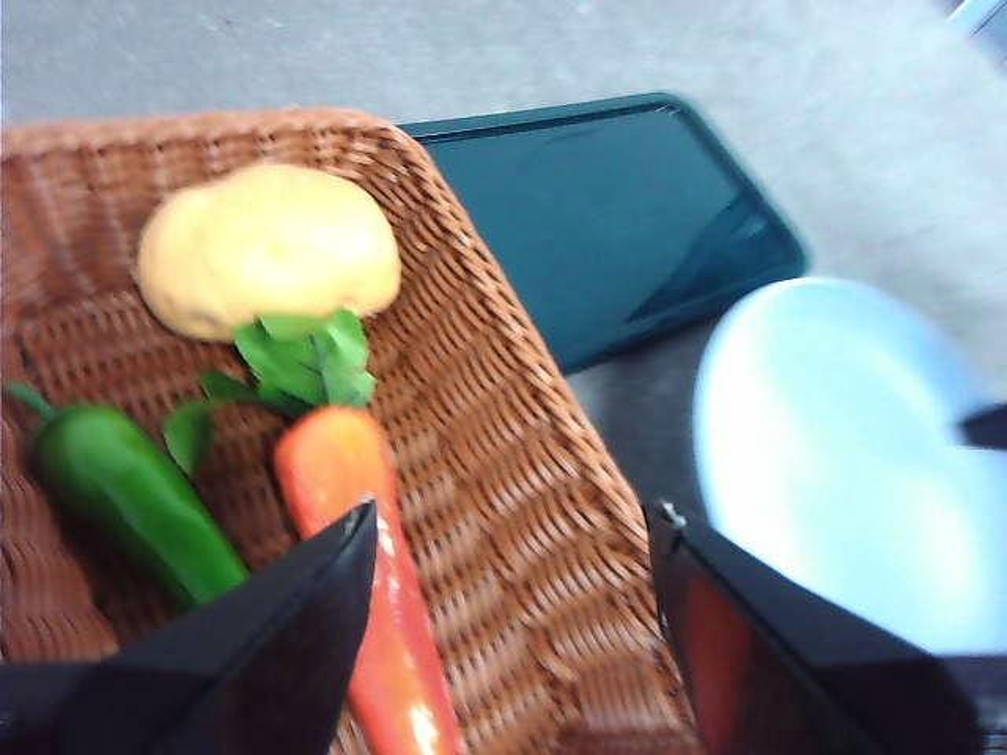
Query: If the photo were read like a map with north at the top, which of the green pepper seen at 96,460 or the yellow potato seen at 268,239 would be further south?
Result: the green pepper
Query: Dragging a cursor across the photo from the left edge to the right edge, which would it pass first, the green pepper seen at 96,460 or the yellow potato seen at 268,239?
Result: the green pepper
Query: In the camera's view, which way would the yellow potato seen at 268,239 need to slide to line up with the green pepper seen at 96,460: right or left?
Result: left
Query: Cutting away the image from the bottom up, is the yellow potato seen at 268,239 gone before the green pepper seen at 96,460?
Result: no
